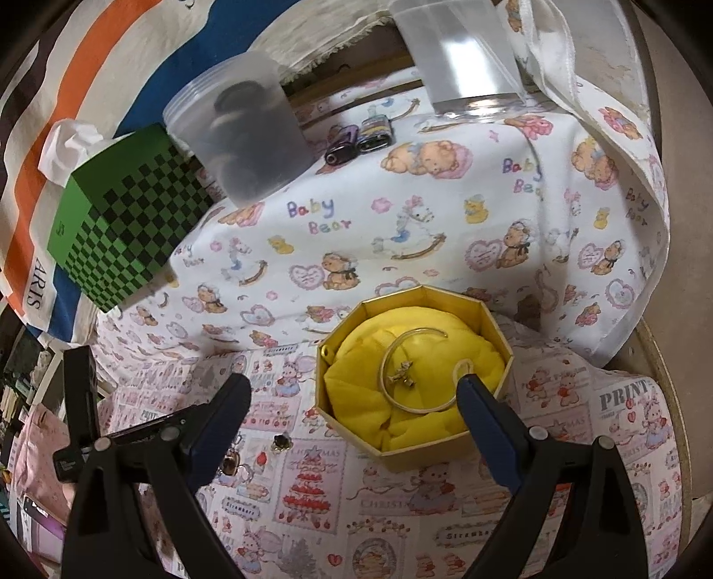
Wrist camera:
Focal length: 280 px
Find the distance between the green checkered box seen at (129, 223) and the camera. The green checkered box seen at (129, 223) sits about 17.0 centimeters away.
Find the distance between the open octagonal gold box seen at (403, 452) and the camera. The open octagonal gold box seen at (403, 452) sits about 11.5 centimeters away.
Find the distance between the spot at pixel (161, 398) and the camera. The spot at pixel (161, 398) sits about 29.6 centimeters away.
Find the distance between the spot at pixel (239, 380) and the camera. The spot at pixel (239, 380) sits about 9.6 centimeters away.
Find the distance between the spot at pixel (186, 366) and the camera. The spot at pixel (186, 366) sits about 32.6 centimeters away.
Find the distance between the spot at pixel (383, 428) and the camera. The spot at pixel (383, 428) sits about 14.9 centimeters away.
